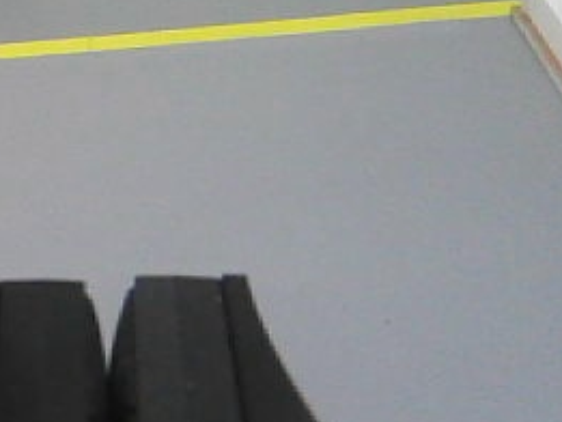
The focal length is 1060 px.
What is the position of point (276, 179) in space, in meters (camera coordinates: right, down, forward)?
(-0.006, -0.046, 1.602)

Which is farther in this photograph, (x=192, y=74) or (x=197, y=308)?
(x=192, y=74)

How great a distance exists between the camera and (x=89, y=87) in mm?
1812

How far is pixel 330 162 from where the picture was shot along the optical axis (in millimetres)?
1631

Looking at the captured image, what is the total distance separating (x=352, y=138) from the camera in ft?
5.495

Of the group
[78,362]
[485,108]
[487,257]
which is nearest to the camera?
[78,362]

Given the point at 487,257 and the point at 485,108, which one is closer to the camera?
the point at 487,257

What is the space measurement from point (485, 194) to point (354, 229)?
196 mm

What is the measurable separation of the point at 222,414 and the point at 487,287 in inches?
52.81

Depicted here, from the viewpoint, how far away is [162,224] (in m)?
1.526

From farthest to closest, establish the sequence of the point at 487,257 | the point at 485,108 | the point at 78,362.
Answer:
1. the point at 485,108
2. the point at 487,257
3. the point at 78,362

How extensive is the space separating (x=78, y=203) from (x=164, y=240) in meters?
0.158

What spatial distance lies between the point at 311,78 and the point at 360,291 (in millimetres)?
512

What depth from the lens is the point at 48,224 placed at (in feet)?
5.022

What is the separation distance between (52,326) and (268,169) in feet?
4.929

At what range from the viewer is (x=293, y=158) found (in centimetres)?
163.9

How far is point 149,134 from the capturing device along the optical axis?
1.702m

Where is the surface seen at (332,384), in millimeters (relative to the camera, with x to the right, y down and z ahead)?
(56, 198, 1301)

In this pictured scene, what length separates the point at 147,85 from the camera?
71.35 inches

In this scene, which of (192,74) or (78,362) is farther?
(192,74)

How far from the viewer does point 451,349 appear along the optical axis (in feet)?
4.395

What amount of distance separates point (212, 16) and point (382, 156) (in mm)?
541

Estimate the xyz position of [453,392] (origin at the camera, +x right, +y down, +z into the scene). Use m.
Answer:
(0.188, 0.201, 1.289)
